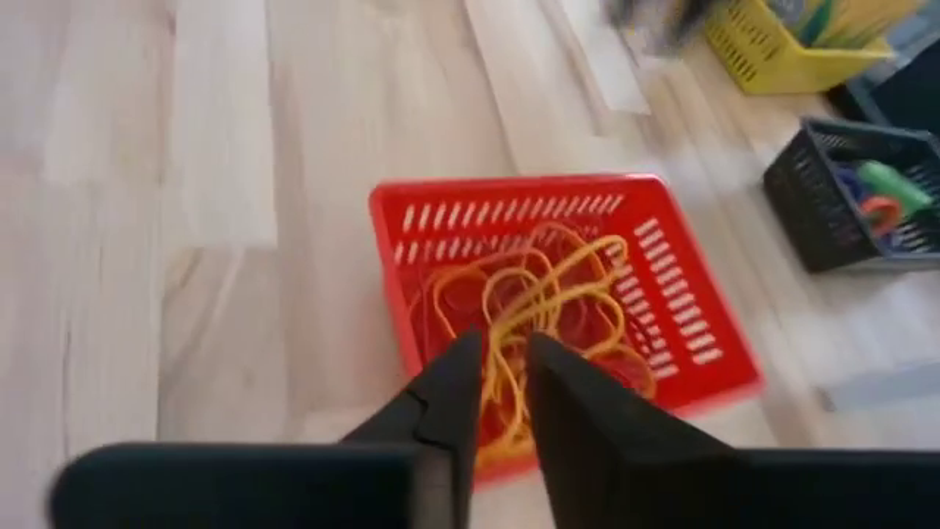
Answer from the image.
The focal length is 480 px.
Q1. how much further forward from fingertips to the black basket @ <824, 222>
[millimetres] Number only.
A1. 213

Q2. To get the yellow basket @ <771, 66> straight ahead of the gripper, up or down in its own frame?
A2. up

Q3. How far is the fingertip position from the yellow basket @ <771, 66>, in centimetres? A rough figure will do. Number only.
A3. 42

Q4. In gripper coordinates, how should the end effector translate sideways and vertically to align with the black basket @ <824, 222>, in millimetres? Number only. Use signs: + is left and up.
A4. -230, -27

